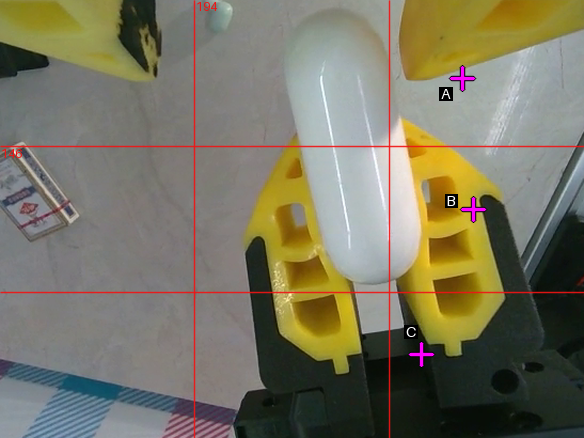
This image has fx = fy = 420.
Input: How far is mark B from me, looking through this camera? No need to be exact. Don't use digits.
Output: ten centimetres
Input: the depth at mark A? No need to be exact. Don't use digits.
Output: thirty-two centimetres
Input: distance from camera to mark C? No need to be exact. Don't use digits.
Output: eleven centimetres
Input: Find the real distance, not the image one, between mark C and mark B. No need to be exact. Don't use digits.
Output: four centimetres
